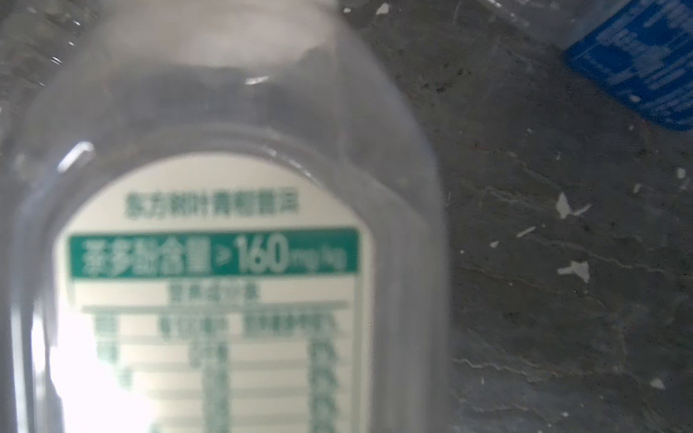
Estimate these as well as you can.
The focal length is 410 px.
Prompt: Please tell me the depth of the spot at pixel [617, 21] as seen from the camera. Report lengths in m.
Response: Estimated at 0.156 m.

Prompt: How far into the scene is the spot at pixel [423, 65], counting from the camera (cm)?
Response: About 20.0 cm.

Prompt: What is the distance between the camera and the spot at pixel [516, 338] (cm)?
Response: It's 19.3 cm away.

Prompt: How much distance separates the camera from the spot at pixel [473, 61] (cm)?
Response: About 20.2 cm.

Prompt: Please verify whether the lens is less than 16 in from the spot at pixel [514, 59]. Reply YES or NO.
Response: YES.

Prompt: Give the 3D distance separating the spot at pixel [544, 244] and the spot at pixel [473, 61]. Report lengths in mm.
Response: That's roughly 79 mm.

